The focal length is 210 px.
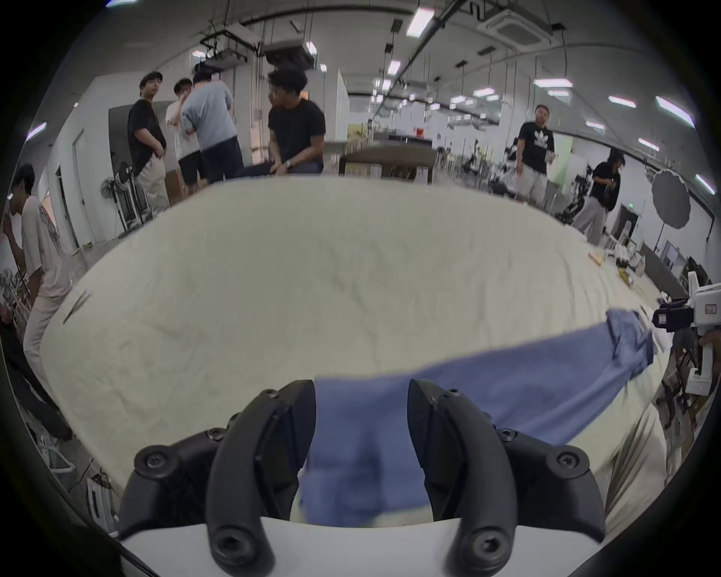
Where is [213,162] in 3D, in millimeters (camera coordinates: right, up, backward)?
(-1351, 1158, -1418)

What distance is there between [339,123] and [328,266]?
23.446 ft

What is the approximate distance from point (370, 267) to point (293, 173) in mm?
1268

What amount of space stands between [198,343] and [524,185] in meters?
3.12

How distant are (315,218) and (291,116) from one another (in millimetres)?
1192

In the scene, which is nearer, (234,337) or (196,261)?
(234,337)

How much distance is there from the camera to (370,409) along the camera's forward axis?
17.5 cm

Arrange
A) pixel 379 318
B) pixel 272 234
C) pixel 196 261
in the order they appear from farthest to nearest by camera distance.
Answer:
pixel 272 234
pixel 196 261
pixel 379 318

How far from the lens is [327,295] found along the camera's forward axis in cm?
28.4

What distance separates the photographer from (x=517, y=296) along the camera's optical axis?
0.30m

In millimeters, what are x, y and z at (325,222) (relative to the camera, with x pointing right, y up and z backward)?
(-81, 150, -463)

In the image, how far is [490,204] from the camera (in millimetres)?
793

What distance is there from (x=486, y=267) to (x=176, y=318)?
53.1 centimetres

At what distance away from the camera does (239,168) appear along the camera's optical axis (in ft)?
5.15

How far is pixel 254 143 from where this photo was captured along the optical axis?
4.79m

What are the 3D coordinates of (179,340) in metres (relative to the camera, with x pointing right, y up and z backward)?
(-0.231, -0.066, -0.201)

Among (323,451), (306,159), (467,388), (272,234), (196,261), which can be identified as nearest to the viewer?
(323,451)

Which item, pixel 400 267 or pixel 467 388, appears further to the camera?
pixel 400 267

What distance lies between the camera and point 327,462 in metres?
0.14

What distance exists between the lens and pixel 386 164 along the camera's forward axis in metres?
1.06

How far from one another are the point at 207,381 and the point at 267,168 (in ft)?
4.87

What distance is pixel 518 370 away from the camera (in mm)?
200

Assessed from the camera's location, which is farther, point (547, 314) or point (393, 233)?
point (393, 233)
